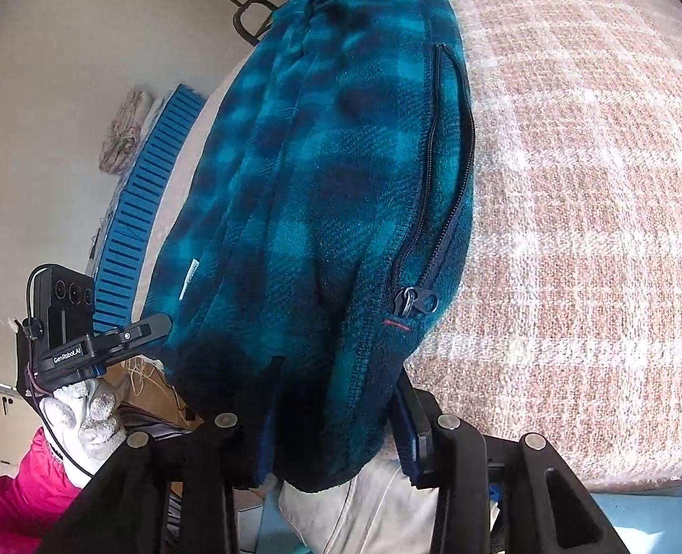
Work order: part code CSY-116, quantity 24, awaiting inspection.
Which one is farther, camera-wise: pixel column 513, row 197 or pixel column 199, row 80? Pixel column 199, row 80
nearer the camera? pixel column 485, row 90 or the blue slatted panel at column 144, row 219 Pixel column 485, row 90
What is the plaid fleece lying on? The plaid fleece is lying on a pink and white checked fabric surface.
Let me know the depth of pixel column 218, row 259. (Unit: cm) 17.2 cm
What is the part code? The part code is CSY-116.
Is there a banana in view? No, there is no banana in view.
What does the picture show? A gripper holds the end of a blue plaid fleece garment with a zip, lying on a pink and white checked surface, while a gloved hand with another device is at the left.
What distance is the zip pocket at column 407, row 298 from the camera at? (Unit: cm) 10.2 cm
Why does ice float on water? Ice floats because it is less dense than liquid water.
